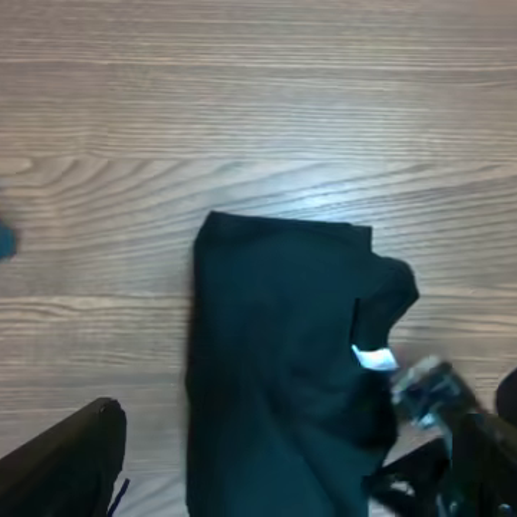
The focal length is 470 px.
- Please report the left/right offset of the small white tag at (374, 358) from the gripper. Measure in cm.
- 7.2 cm to the right
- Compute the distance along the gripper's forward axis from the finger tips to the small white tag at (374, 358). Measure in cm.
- 26.2 cm
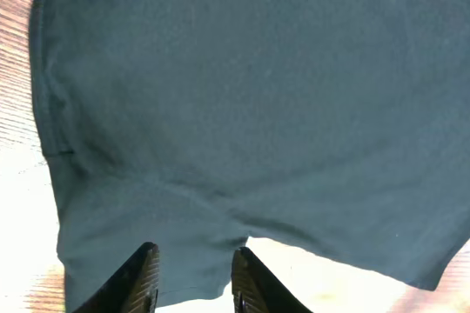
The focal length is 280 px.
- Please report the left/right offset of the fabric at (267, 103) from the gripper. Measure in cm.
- 5.9 cm to the right
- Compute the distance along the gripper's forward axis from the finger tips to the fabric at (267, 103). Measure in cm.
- 16.1 cm
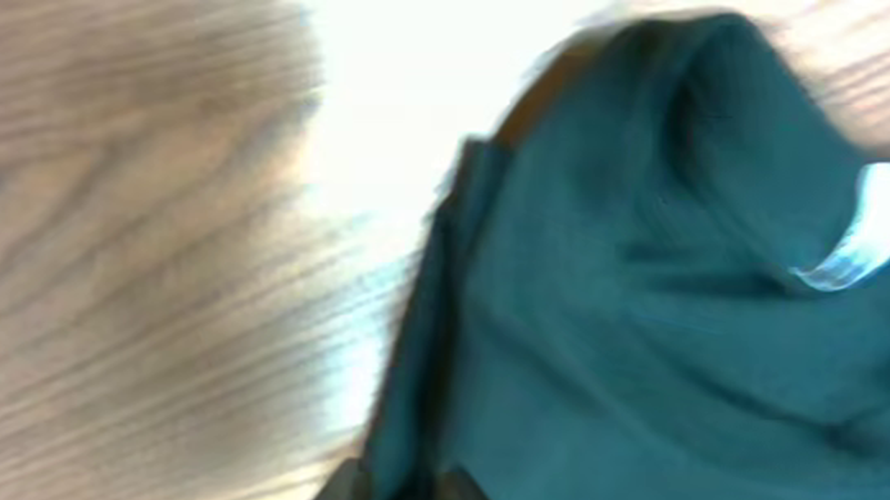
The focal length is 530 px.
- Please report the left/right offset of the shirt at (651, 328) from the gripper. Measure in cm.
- 8.7 cm to the right
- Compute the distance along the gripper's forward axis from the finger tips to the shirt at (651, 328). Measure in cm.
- 9.3 cm
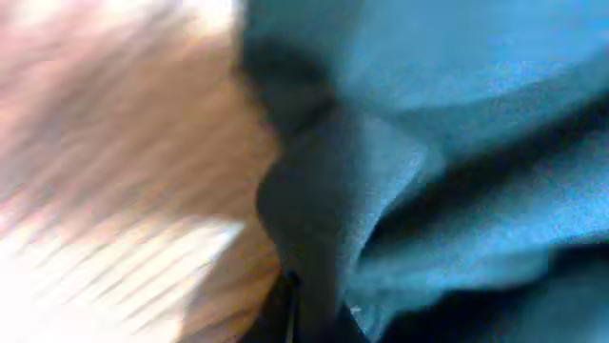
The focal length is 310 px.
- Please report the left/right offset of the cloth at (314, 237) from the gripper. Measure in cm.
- 0.4 cm to the right
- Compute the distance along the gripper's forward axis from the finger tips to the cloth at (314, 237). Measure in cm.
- 0.6 cm
